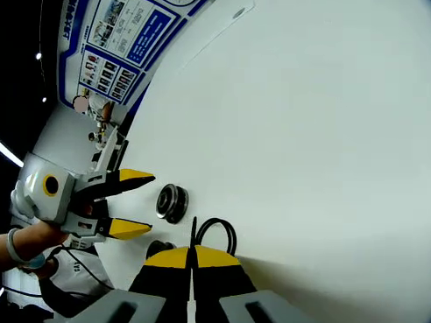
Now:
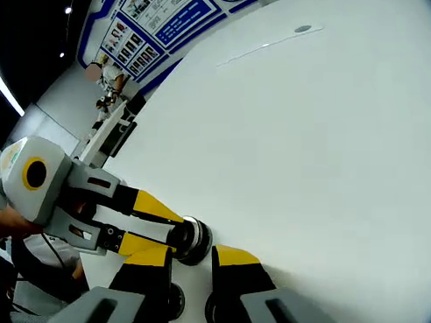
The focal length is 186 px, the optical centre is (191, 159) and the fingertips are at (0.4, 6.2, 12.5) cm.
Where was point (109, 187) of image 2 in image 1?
[101, 177]
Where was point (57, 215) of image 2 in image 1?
[69, 217]
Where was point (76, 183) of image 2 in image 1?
[80, 187]
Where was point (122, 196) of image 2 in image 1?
[110, 177]
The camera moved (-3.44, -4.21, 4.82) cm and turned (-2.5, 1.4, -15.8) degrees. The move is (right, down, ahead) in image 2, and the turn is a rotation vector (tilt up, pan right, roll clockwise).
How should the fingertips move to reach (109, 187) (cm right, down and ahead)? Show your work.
In image 1: (101, 177)
Lens distortion: small
Corrected for the turn = (101, 177) rotated by (2.5, -1.4, 15.8) degrees = (95, 143)
Parallax in y = 143 − 187 = -44 px
Pixels from centre = 143 − 159 = -16 px
Depth = (focal length × move down − pixels from centre × move ahead) ÷ parallax = (186 × (-4.21) − (-16) × 4.82) ÷ (-44) = (-783.06 − (-77.12)) ÷ (-44) = -705.94 ÷ (-44) = 16.0 cm
Right of the camera ≈ -7.7 cm
Down from the camera ≈ 2.7 cm
From the fingertips = (right, down, depth) − fingertips = (-7.7, 2.7, 16.0) − (0.4, 6.2, 12.5) = (-8.1, -3.5, 3.5) cm
Is that point where the fingertips would close? no
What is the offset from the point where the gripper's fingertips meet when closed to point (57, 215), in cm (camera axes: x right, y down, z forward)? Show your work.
In image 1: (69, 217)
Lens distortion: too large to triangulate
Depth ≈ 13.4 cm
Right of the camera ≈ -12.5 cm
Down from the camera ≈ 5.3 cm
From the fingertips = (right, down, depth) − fingertips = (-12.5, 5.3, 13.4) − (0.4, 6.2, 12.5) = (-12.9, -0.9, 0.9) cm
Is that point where the fingertips would close? no
